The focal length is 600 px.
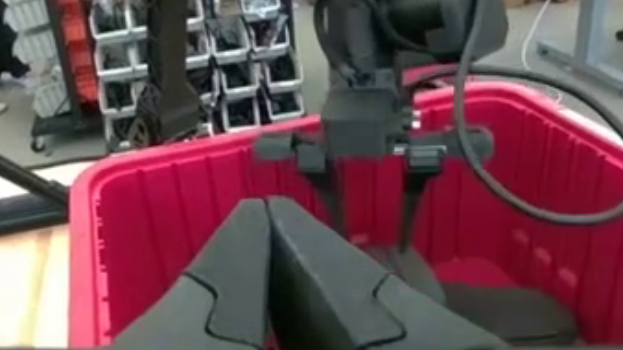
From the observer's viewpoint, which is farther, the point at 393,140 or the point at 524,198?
the point at 524,198

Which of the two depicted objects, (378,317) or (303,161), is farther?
(303,161)

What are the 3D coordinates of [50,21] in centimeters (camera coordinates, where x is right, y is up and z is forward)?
(-113.7, 67.0, 240.9)

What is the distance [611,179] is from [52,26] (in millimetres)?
2429

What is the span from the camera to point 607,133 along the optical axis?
0.529 meters

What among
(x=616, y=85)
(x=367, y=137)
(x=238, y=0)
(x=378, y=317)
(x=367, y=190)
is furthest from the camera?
(x=616, y=85)

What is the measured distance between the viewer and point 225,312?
0.064m

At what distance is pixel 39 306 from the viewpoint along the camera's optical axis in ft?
2.141

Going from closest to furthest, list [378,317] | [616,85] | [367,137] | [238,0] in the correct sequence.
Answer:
1. [378,317]
2. [367,137]
3. [238,0]
4. [616,85]

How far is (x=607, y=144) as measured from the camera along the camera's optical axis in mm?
519

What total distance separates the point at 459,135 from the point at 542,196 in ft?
0.633

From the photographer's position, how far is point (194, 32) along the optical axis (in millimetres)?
2330

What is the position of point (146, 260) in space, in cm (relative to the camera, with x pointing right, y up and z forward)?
(-15.8, -8.2, 56.0)

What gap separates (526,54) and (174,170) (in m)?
3.164

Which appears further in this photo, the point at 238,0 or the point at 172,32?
the point at 238,0

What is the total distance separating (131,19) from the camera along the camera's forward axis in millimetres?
2211

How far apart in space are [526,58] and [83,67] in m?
2.289

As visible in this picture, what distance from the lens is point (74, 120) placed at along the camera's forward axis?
267.4 centimetres

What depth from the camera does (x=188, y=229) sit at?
0.577m

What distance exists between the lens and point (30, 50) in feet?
8.270

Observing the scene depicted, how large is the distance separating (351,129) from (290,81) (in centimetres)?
213.5

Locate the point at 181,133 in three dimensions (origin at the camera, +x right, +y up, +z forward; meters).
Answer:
(-0.173, 0.055, 0.774)

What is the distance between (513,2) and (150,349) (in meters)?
4.196
